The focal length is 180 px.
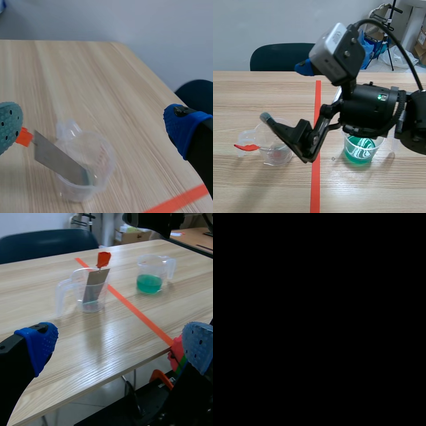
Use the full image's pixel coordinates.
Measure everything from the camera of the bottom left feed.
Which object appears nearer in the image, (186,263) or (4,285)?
(4,285)

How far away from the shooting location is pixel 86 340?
14.66 inches

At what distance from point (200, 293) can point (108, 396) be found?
0.78 metres

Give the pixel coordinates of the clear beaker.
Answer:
(76, 288)

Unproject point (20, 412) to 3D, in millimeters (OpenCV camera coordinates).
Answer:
(-128, 140, 255)

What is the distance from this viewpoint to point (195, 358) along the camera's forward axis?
0.10 metres

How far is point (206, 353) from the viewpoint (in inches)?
3.59

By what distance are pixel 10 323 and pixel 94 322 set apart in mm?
195

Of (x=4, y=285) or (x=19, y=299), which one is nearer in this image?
(x=19, y=299)

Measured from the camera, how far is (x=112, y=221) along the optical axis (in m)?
2.50

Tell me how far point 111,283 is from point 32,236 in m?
0.42

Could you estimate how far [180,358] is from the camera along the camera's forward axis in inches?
13.46

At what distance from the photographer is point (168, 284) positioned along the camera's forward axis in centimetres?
57.4

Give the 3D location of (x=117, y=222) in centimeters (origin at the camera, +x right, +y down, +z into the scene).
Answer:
(15.7, -139.7, 252.4)

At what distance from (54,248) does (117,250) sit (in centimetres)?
28.1

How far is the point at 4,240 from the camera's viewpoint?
2.171ft

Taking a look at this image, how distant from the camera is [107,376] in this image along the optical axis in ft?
1.01

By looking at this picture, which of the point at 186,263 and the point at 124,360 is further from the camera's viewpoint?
the point at 186,263
